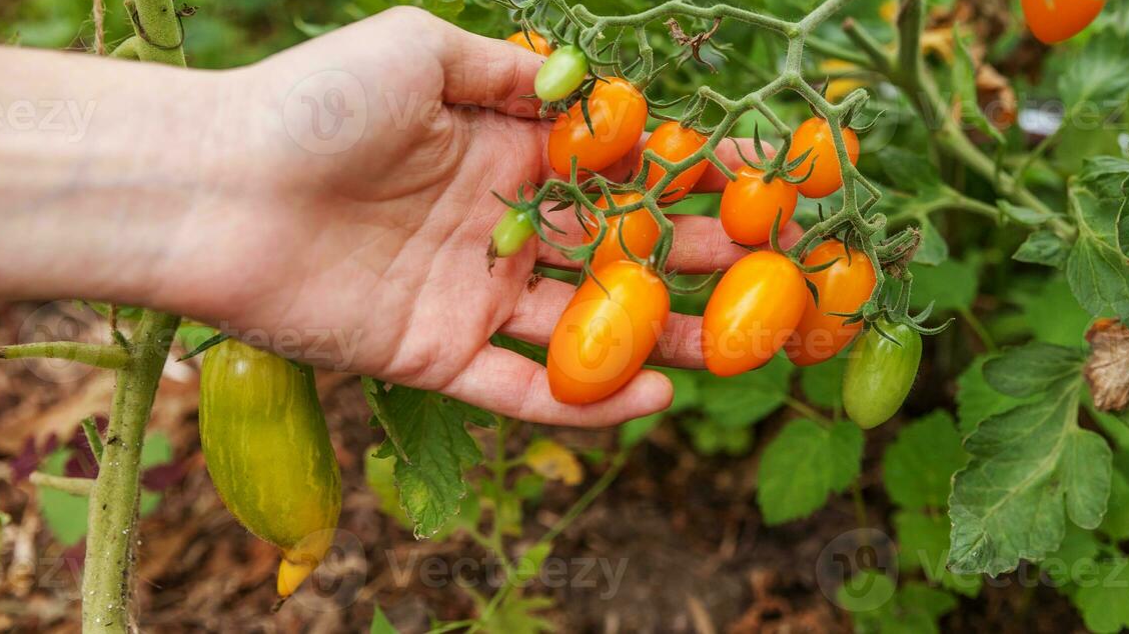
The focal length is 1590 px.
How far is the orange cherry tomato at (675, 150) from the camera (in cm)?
43.7
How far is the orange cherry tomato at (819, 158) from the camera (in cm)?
42.9
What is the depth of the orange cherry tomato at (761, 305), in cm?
41.5
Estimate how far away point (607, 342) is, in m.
0.422
